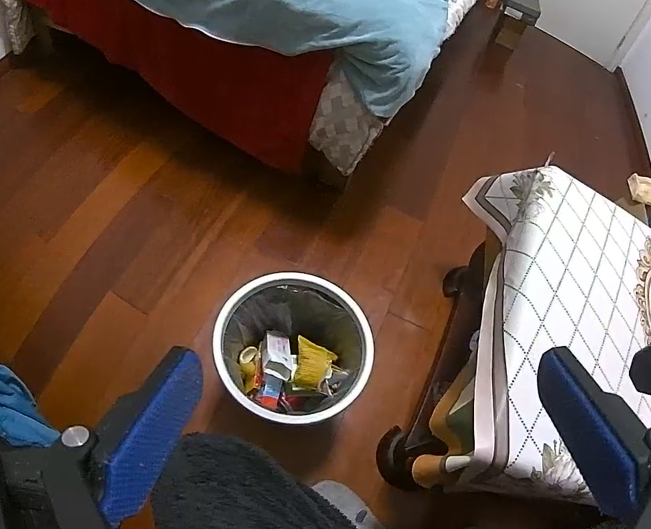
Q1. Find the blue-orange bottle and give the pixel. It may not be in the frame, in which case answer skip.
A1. skip

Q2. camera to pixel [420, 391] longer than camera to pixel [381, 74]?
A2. Yes.

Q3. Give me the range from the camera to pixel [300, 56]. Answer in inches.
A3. Around 29.5 inches.

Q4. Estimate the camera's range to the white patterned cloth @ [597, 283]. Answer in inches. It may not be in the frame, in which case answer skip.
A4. Around 22.1 inches.

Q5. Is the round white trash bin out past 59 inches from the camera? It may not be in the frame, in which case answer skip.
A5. No.

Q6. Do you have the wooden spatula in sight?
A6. No.

